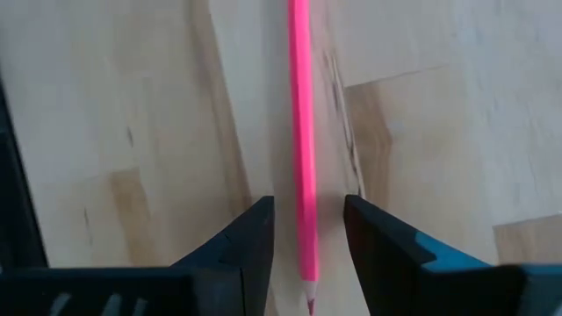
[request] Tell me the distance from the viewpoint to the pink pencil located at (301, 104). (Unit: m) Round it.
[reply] 0.10 m.
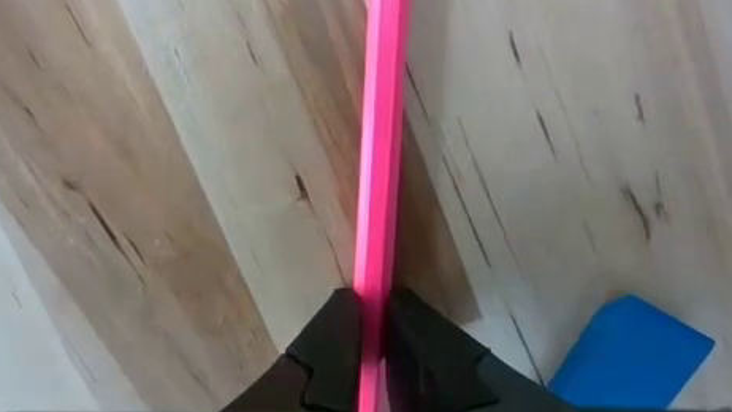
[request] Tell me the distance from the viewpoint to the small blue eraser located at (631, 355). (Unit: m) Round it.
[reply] 0.11 m.
